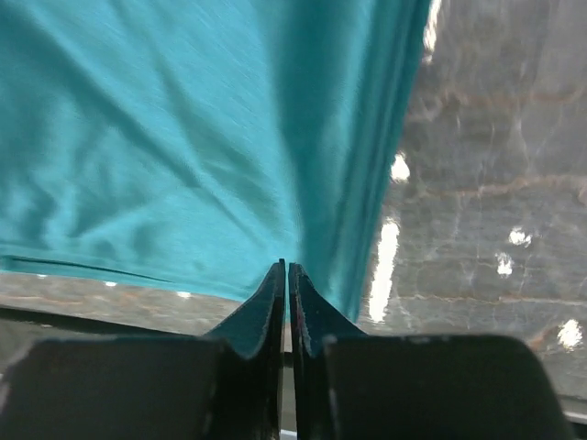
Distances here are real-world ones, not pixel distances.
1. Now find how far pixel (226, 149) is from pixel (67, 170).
92 mm.
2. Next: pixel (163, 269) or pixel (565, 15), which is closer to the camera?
Pixel (565, 15).
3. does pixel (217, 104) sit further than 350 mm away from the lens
No.
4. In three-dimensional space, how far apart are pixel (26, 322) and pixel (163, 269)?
186 mm.
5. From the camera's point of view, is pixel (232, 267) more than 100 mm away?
Yes.
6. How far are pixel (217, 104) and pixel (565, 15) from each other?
118 mm.
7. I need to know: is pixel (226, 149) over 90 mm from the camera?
Yes.
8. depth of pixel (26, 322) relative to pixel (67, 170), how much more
126 mm.
